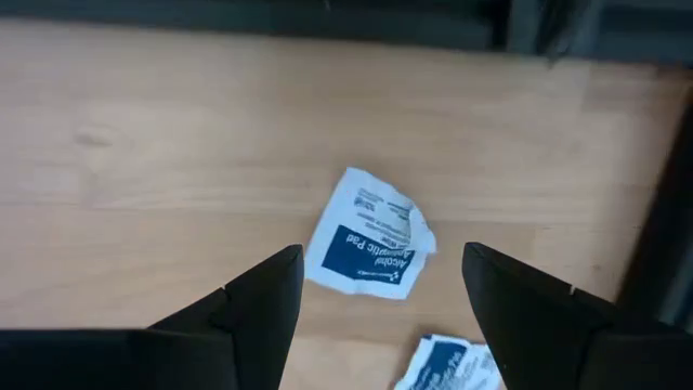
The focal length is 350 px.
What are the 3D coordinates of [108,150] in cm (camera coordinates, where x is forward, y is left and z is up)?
(12.2, 8.4, 1.7)

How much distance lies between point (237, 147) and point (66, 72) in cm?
5.8

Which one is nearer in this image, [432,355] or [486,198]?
[486,198]

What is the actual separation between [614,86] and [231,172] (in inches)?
5.52

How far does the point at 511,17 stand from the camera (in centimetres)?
9.8

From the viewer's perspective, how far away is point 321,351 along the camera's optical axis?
0.517 feet

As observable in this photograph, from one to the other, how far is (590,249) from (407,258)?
0.256 feet

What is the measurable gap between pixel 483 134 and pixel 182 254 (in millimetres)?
123

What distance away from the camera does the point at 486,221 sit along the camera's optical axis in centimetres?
13.9

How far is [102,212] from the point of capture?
0.130 metres

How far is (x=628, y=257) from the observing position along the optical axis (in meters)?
0.148

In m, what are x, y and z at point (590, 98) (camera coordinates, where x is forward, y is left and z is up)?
(0.124, -0.087, 0.035)

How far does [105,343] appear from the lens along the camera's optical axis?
0.115 ft

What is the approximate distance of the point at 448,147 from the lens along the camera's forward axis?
0.128 metres

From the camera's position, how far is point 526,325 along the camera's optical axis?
0.074 m

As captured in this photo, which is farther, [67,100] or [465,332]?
[465,332]

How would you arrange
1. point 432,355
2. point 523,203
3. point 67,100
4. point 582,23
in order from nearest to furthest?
point 582,23
point 67,100
point 523,203
point 432,355

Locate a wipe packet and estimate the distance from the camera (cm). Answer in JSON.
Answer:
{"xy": [368, 248], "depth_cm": 13.9}
